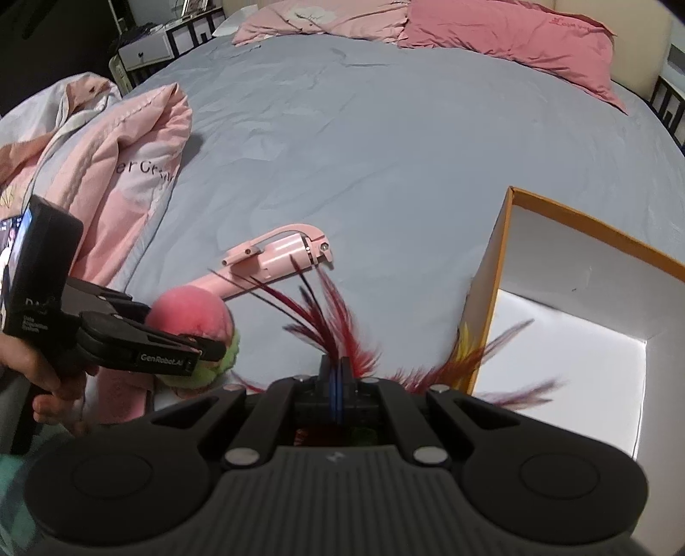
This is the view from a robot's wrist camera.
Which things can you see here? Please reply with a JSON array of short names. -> ["bed with grey sheet", "pink pillows", "pink quilt", "pink handheld device", "pink and green plush toy", "red feathery item", "open box", "black grippers", "person's hand", "bedside table"]
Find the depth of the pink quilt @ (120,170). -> Close to 13.4 in.
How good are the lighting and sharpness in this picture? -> The bed is evenly lit and mostly clear, though the picture looks a little soft and the top left corner is dark.
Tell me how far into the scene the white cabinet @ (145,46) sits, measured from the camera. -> I'd say 39.3 in.
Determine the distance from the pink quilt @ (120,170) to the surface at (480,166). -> About 19.2 in, straight-line.
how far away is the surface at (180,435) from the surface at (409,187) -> Straight line: 14.3 in.
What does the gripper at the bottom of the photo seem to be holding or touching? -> Something with red feathery strands
